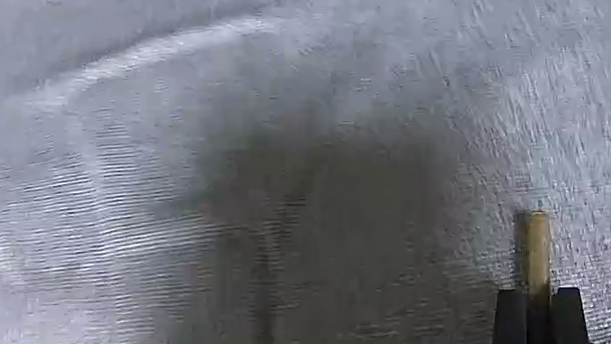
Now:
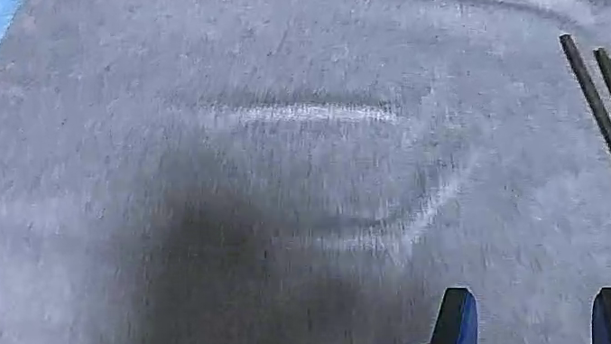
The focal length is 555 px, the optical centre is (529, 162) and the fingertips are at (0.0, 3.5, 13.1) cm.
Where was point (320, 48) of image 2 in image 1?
out of view
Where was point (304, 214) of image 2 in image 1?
[158, 189]
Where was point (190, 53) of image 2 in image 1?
[34, 26]
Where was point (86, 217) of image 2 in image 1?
out of view
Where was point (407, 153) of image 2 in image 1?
[293, 73]
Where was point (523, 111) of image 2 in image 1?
out of view
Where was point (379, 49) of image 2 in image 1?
out of view
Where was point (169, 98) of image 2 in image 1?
[9, 87]
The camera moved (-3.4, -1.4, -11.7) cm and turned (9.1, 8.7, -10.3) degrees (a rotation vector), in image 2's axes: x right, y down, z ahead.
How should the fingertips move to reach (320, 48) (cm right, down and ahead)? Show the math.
In image 1: out of view, so can't triangulate
Estimated depth ≈ 28.4 cm
Right of the camera ≈ -11.4 cm
Down from the camera ≈ -6.2 cm
Offset = (right, down, depth) - fingertips = (-11.4, -6.2, 28.4) - (0.0, 3.5, 13.1) = (-11.4, -9.7, 15.3) cm
If I closed now, would that point be between the fingertips? no
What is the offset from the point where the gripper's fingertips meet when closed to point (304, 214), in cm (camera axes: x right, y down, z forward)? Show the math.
In image 1: (158, 189)
Lens distortion: too large to triangulate
Estimated depth ≈ 23.0 cm
Right of the camera ≈ -9.9 cm
Down from the camera ≈ 2.3 cm
Offset = (right, down, depth) - fingertips = (-9.9, 2.3, 23.0) - (0.0, 3.5, 13.1) = (-9.9, -1.2, 9.9) cm
If I closed now, would that point be between the fingertips? no
